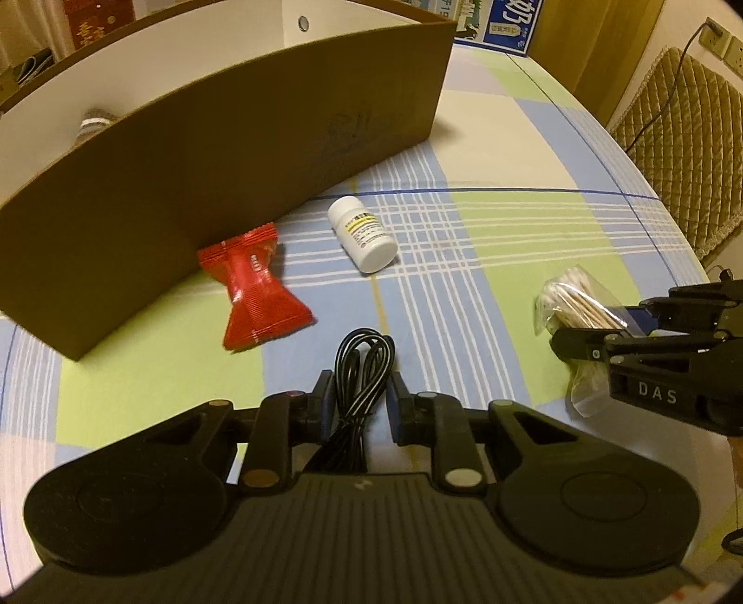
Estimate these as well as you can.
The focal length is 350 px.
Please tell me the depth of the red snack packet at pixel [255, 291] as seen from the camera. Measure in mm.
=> 175 mm
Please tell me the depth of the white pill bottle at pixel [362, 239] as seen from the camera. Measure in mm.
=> 200 mm
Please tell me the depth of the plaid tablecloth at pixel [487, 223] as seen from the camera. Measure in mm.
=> 247 mm
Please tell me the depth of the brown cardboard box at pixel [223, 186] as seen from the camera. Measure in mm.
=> 174 mm
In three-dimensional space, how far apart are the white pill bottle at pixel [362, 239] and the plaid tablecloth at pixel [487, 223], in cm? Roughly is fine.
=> 11 cm
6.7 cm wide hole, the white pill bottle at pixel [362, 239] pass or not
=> yes
